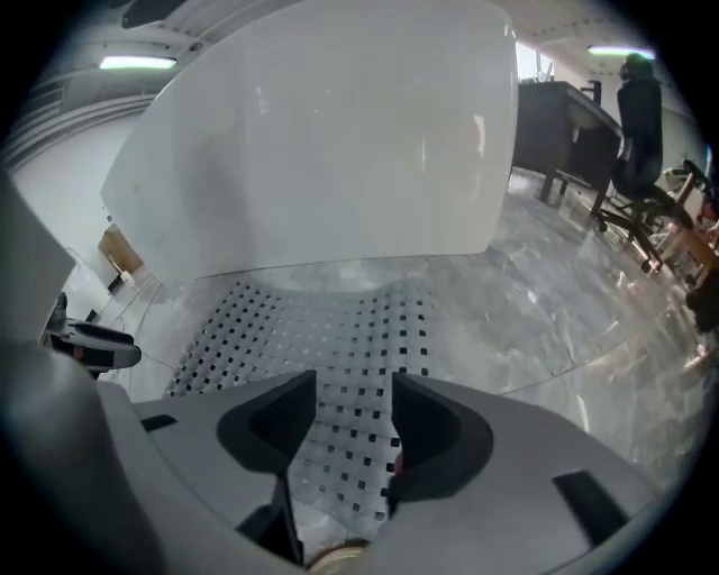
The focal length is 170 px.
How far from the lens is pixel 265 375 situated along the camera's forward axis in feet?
0.80

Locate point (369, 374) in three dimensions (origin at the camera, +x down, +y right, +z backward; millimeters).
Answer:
(123, 16, -228)

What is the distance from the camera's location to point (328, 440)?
0.568 ft

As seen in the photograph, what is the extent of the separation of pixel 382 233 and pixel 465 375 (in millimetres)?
321

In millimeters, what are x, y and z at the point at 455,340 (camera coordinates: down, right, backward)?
(84, 158, -244)

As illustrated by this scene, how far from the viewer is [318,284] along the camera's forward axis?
386 millimetres

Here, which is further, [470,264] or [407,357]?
[470,264]

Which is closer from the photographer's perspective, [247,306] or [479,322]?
[479,322]

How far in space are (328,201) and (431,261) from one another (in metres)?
0.27

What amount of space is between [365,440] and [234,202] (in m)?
0.53

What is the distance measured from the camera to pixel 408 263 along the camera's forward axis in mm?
389

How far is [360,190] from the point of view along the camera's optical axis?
314 millimetres

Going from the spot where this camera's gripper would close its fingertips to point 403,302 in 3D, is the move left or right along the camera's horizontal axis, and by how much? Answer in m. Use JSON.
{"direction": "right", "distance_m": 0.088}

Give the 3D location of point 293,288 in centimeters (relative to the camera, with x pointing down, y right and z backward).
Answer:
(-0.2, -15.3, -39.1)

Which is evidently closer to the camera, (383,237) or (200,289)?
(383,237)

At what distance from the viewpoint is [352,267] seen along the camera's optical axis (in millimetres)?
407

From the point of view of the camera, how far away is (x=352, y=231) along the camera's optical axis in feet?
1.24

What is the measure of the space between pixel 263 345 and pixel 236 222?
31.8 cm

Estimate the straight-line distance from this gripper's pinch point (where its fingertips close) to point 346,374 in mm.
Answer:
148

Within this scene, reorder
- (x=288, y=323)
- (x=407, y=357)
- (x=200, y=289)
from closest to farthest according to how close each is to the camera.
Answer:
(x=407, y=357)
(x=288, y=323)
(x=200, y=289)

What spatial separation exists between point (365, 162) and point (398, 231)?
16.3 centimetres

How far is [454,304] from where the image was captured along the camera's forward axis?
291mm

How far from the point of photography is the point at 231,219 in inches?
14.05

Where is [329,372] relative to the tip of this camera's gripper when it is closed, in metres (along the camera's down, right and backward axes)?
(0.074, -0.035, -0.134)

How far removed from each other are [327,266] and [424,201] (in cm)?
27.2

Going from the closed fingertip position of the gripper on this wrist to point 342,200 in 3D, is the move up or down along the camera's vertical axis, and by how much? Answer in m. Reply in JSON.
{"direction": "up", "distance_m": 0.239}

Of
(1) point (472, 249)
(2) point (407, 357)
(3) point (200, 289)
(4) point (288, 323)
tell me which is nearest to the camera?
(2) point (407, 357)
